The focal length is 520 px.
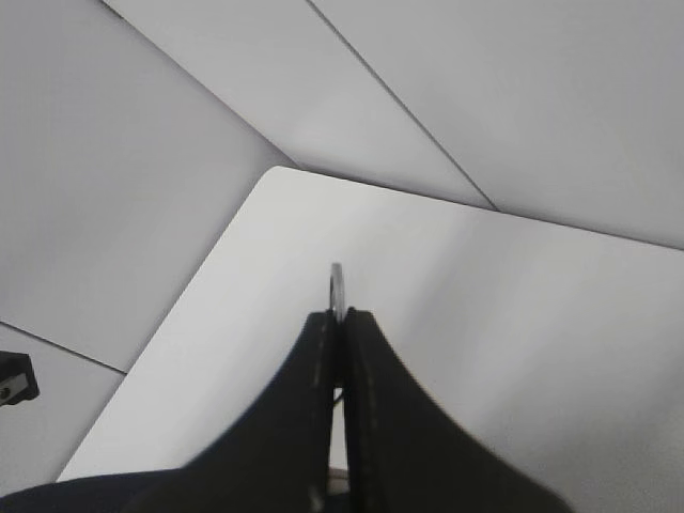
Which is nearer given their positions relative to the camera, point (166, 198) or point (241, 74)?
point (241, 74)

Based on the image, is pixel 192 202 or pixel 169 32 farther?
pixel 192 202

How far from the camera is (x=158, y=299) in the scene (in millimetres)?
718

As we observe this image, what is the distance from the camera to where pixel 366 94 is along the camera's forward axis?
0.363 m

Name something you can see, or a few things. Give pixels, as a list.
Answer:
- ring (338, 289)

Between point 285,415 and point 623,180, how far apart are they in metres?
0.238

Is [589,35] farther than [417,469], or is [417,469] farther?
[589,35]

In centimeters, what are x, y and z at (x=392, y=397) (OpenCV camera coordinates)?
(0.7, 2.5, 8.2)

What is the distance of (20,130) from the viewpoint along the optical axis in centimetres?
59.5

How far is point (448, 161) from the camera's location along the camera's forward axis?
1.238 ft

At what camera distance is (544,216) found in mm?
356

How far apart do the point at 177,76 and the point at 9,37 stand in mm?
183

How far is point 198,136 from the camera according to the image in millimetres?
705

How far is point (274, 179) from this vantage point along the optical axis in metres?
0.720

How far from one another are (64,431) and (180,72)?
1.598 ft

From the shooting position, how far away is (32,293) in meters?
0.632

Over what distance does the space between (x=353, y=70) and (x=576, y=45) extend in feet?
0.552

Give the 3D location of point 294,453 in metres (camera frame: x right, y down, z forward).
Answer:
(-0.006, 0.028, 0.067)
